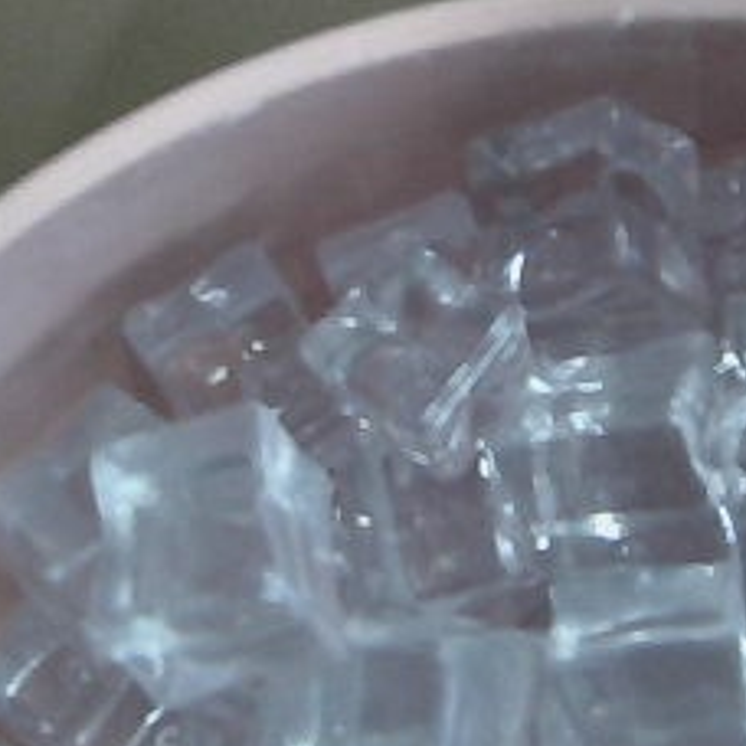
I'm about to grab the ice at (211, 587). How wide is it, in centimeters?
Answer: Maybe 2.6 centimeters.
